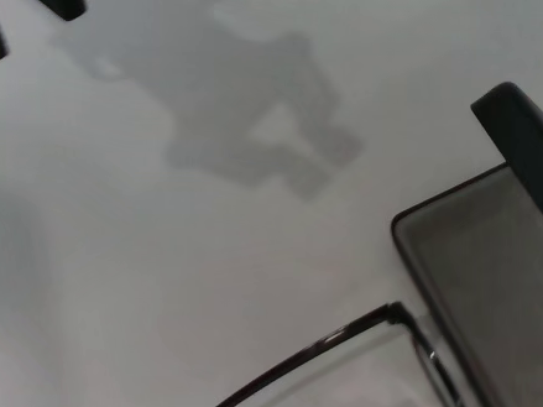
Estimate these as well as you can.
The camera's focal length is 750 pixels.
Of pixel 187,32 and the case at pixel 541,328, the lower depth value goes to the case at pixel 541,328.
The range from the camera to pixel 175,144 is 348 mm.
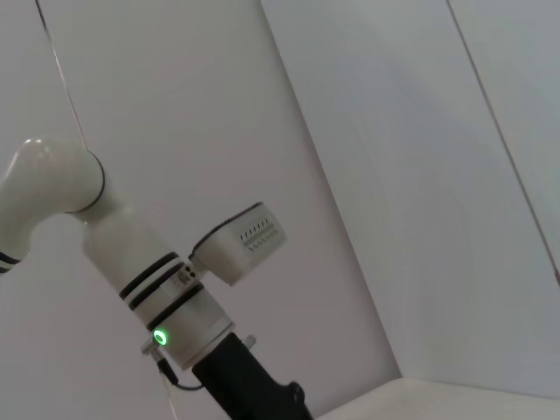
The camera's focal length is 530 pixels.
Of the wall at pixel 394,157 and pixel 457,26, the lower depth value goes to pixel 457,26.
The range from the camera to pixel 350,187 is 952 mm.
